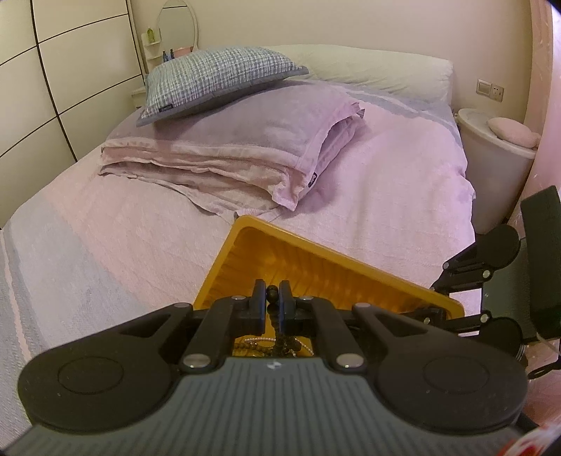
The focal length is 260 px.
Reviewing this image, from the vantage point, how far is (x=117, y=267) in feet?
1.438

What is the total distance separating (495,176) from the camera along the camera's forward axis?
821 mm

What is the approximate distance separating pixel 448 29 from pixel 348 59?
59.7cm

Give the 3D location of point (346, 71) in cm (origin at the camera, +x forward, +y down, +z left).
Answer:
(108.9, -73.1, -35.0)

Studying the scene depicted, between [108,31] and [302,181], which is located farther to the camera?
[108,31]

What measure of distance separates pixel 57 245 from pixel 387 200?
0.787m

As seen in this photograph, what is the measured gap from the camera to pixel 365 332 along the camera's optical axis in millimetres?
77

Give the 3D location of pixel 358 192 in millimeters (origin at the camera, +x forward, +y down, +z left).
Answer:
(523, -61, -175)

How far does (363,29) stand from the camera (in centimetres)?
104.1

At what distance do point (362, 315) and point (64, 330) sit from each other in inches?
19.32

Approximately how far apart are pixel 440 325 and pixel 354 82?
119.7 cm

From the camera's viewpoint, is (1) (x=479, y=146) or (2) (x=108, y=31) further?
(2) (x=108, y=31)

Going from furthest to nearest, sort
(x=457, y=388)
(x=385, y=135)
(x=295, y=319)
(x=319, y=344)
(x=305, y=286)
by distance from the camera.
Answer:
(x=385, y=135), (x=305, y=286), (x=295, y=319), (x=319, y=344), (x=457, y=388)

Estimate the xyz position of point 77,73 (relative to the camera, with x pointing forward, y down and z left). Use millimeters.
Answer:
(1318, -1135, 1511)

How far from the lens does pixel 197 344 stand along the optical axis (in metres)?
0.066

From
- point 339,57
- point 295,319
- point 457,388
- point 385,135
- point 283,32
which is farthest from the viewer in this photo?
point 283,32

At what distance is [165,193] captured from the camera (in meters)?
0.609

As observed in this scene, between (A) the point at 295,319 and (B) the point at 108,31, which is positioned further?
(B) the point at 108,31

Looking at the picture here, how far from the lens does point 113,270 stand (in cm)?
43.2

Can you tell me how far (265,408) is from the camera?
44 mm

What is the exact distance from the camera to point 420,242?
39.6cm

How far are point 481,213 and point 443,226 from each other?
91.4 cm

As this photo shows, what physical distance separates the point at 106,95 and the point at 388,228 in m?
2.231
